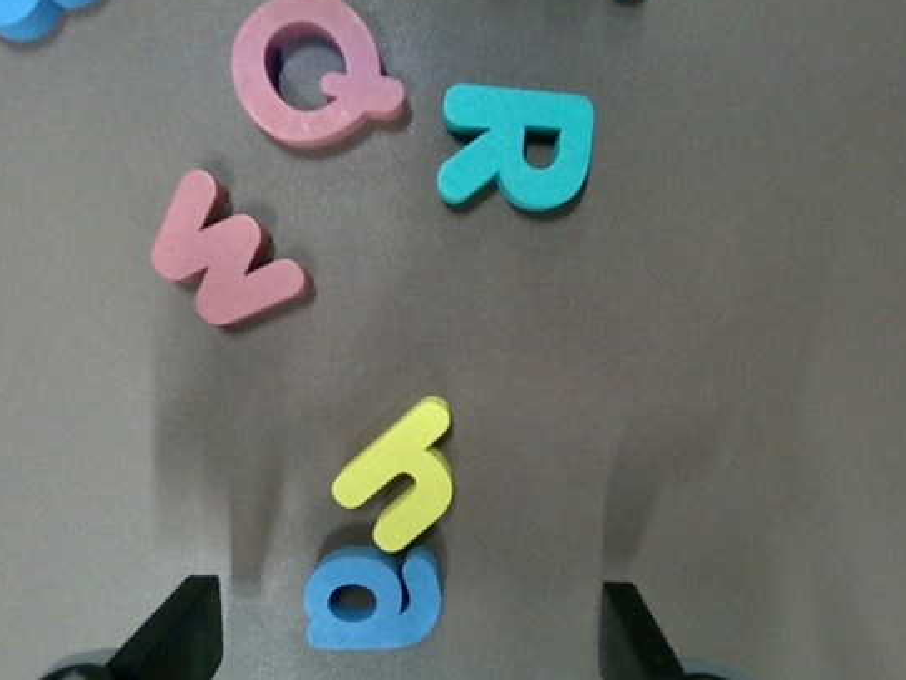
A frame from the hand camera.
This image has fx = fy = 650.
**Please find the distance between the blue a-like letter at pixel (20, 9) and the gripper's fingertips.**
166 millimetres.

